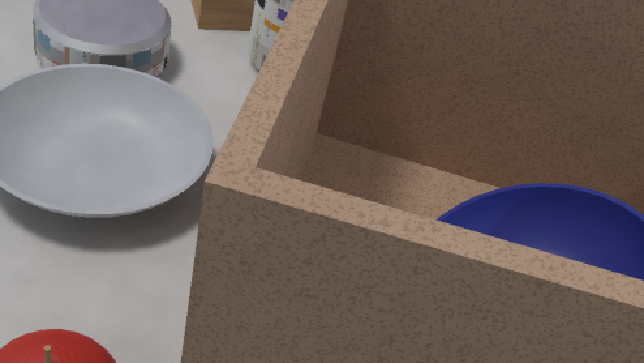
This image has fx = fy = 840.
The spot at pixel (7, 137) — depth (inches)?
19.4 inches.
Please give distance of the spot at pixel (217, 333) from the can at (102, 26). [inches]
11.6 inches.
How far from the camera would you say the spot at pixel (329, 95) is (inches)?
21.3 inches.
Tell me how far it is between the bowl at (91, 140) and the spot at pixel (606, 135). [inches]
12.4 inches.
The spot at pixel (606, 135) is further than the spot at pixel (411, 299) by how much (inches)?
9.1 inches.
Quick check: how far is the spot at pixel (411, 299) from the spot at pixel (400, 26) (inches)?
10.0 inches.
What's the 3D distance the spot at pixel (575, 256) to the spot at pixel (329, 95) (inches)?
7.4 inches.
